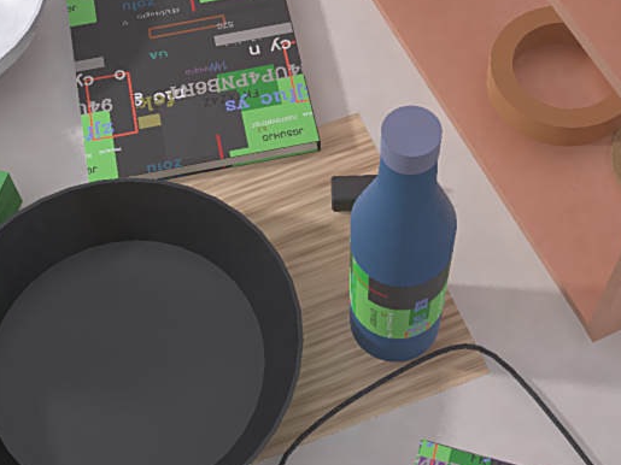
more distant: pixel x=156, y=216 or the bottle @ x=402, y=242: Pixel x=156, y=216.
depth reading for pixel x=69, y=417: 73.7 centimetres.
pixel x=188, y=221 depth: 78.0 centimetres.
pixel x=279, y=351 depth estimate: 73.6 centimetres.
pixel x=232, y=198 camera range: 81.6 centimetres.
